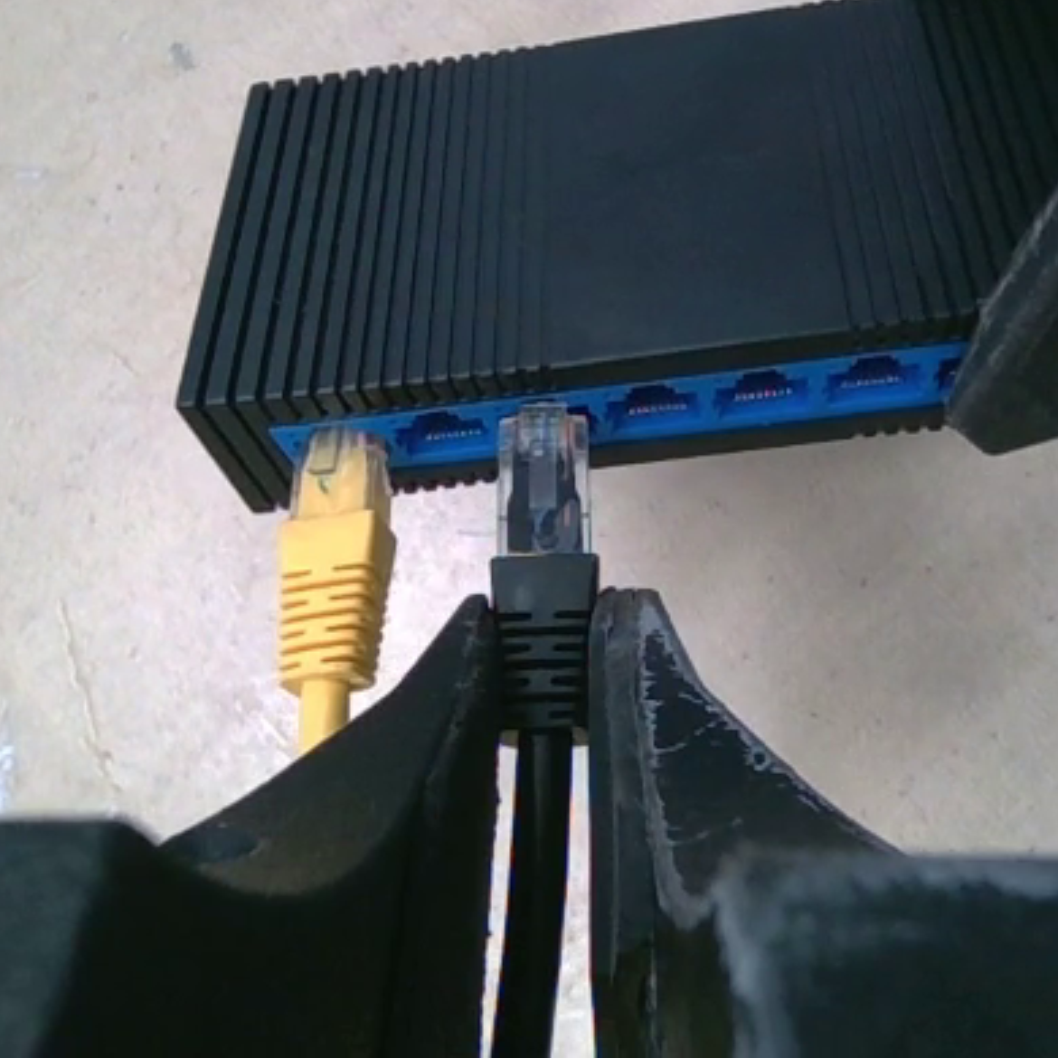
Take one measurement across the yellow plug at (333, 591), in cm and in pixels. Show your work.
Real size ≈ 1.3 cm
Endpoints: (280, 591), (383, 591)
Apparent size = 383 - 280 = 103 px
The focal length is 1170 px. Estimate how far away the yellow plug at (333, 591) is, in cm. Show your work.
Distance = focal length * real size / apparent size = 1170 * 1.3 / 103 = 14.8 cm
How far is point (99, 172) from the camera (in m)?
0.31
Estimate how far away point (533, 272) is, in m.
0.16
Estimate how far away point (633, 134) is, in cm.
16.9
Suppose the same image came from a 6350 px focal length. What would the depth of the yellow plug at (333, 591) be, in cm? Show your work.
Distance = focal length * real size / apparent size = 6350 * 1.3 / 103 = 80.1 cm
